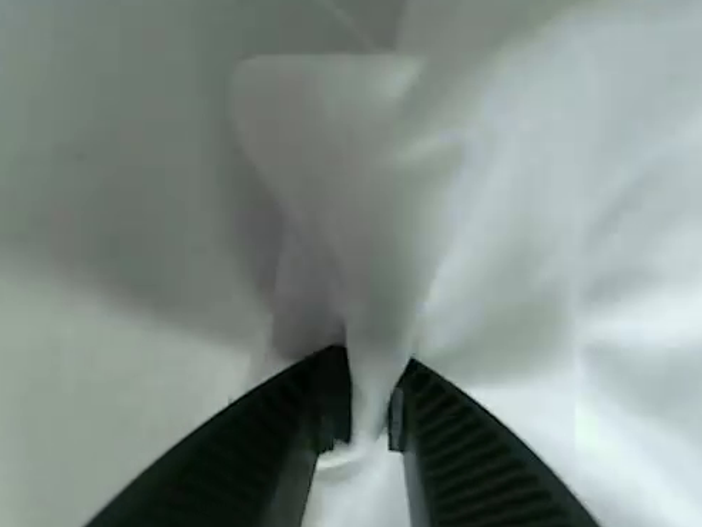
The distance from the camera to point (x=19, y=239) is 11cm.
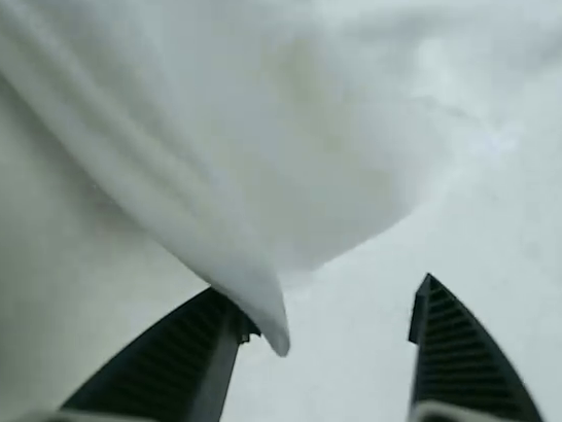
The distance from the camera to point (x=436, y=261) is 16cm.
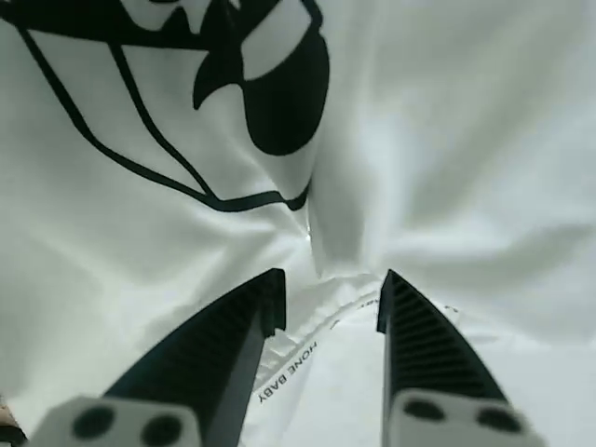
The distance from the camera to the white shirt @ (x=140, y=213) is 16cm.
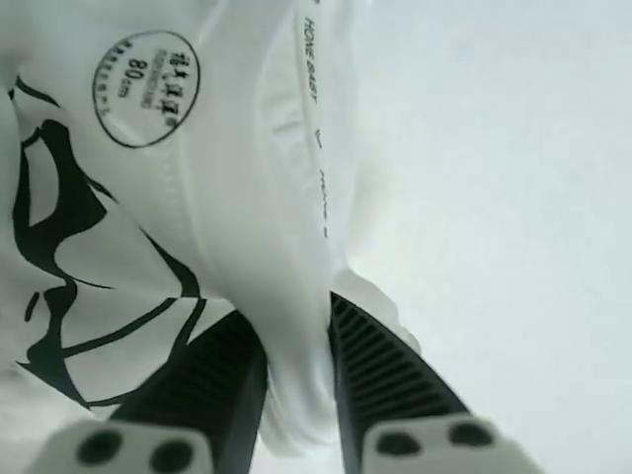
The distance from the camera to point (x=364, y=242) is 18cm.
